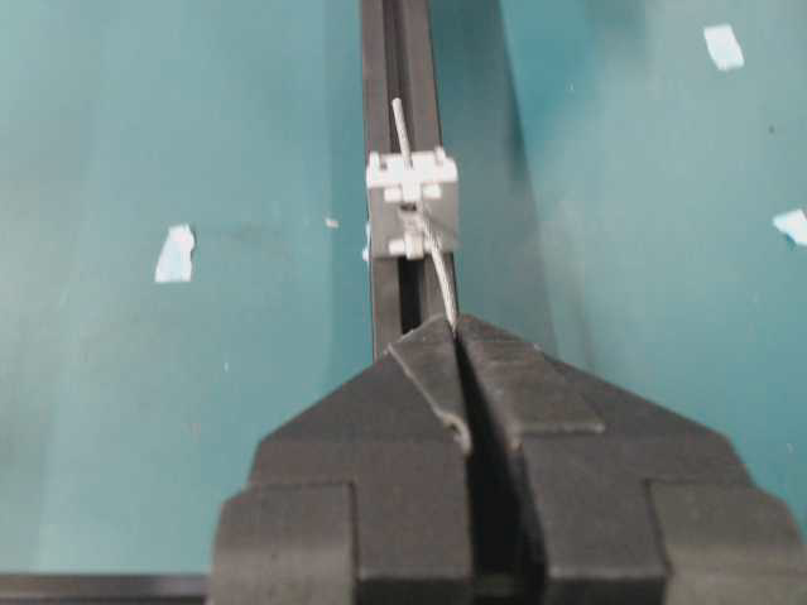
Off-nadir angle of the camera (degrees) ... 31
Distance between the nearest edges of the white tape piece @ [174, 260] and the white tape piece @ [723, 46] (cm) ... 17.6
